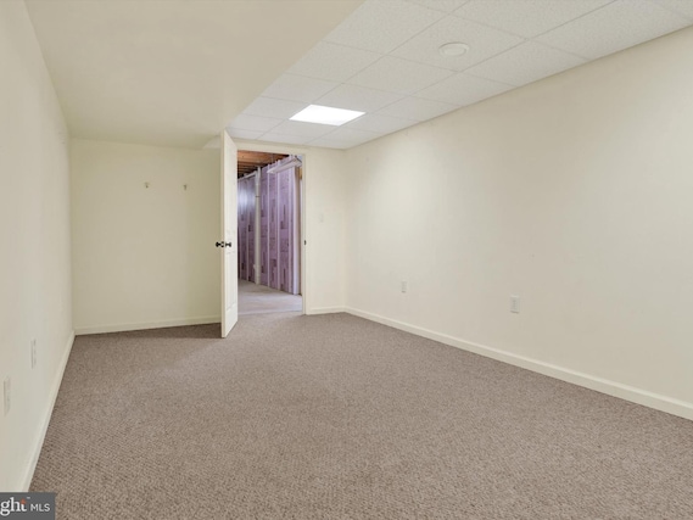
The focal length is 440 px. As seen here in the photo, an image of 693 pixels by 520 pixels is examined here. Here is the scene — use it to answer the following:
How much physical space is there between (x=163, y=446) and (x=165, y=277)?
328cm

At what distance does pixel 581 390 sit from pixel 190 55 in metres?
3.14

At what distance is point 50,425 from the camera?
7.65ft

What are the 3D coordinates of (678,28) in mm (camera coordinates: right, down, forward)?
(1783, -1240, 2290)

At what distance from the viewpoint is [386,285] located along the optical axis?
495 cm

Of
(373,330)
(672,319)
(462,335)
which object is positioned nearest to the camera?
(672,319)

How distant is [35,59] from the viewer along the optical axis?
2.31m

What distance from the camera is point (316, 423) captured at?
7.58 feet

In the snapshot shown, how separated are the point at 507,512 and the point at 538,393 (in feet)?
4.40

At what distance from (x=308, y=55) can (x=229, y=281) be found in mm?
2521

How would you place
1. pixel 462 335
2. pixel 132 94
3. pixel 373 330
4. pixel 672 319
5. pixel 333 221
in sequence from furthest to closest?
pixel 333 221, pixel 373 330, pixel 462 335, pixel 132 94, pixel 672 319

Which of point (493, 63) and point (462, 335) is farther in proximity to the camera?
point (462, 335)

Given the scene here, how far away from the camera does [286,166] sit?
25.2ft

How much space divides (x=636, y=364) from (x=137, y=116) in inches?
163

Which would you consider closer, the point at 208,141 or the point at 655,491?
the point at 655,491

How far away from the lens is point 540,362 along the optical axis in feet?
10.3

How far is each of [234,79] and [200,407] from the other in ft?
6.93

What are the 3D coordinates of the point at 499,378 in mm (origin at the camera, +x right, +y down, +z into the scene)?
(1076, 827, 3033)

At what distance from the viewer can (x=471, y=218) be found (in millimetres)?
3746

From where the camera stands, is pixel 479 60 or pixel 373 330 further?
pixel 373 330

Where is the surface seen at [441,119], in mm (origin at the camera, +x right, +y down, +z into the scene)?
(890, -1308, 4063)

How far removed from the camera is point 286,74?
3013 millimetres

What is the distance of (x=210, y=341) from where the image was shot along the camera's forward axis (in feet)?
13.9
